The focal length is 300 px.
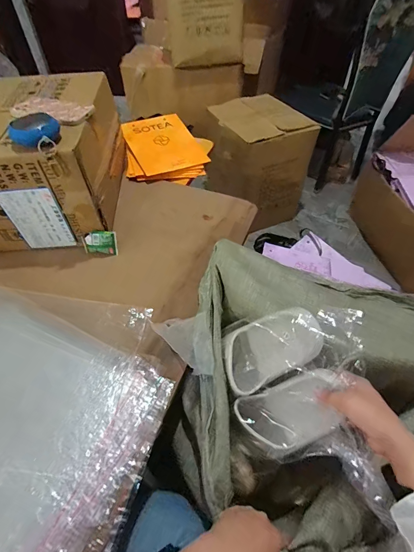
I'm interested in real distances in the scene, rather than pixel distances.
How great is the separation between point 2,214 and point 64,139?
0.716 feet

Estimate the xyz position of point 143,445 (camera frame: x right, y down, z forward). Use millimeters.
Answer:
(-97, 257, 461)

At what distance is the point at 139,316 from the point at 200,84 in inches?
59.91

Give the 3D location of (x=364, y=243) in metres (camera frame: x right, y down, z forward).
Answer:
(0.765, -0.158, 1.477)

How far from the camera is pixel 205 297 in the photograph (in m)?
0.600

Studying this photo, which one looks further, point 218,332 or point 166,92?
point 166,92

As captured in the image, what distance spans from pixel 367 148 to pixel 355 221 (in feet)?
1.722

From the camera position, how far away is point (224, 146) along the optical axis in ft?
4.576

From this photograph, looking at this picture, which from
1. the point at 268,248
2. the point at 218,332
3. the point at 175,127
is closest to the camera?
the point at 218,332

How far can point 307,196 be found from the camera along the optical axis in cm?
184.0

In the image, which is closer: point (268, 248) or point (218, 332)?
point (218, 332)

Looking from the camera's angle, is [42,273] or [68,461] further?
[42,273]

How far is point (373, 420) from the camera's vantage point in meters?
0.371

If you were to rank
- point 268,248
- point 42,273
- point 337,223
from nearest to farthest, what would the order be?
point 42,273 < point 268,248 < point 337,223

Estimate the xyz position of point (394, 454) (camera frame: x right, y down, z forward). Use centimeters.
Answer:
(21.3, 20.3, 34.5)

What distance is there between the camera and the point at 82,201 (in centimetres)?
61.3

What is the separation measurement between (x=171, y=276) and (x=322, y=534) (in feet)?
1.688

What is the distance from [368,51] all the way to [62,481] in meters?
1.703

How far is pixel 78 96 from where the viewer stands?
2.248ft

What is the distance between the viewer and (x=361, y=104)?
56.93 inches

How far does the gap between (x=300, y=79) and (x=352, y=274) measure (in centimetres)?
169.0

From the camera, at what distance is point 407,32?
1.253 metres

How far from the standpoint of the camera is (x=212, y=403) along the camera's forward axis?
18.99 inches
